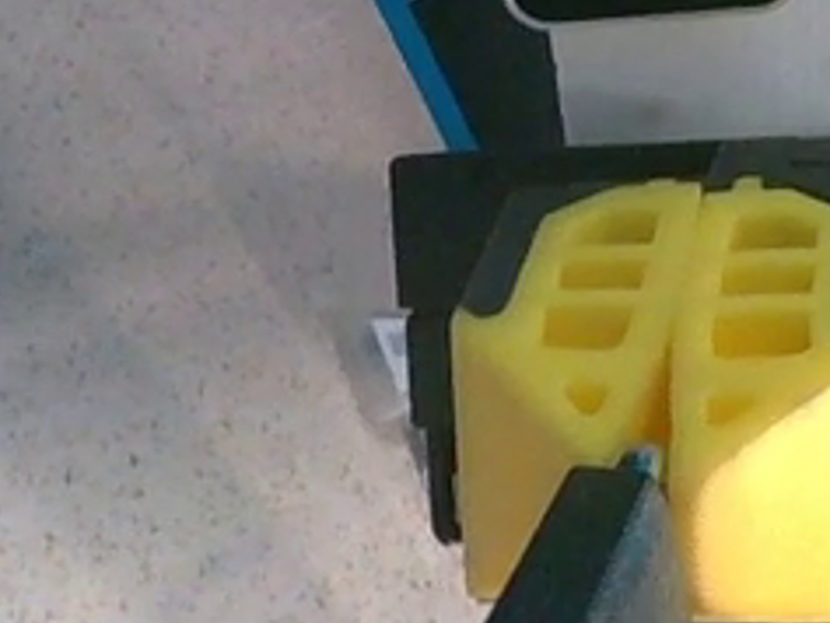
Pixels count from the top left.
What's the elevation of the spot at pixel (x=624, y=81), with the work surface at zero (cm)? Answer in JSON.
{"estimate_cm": 20.6}
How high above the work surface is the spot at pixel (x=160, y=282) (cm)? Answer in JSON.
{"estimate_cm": 0.0}
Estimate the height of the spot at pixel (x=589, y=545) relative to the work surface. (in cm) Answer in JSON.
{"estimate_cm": 21.4}
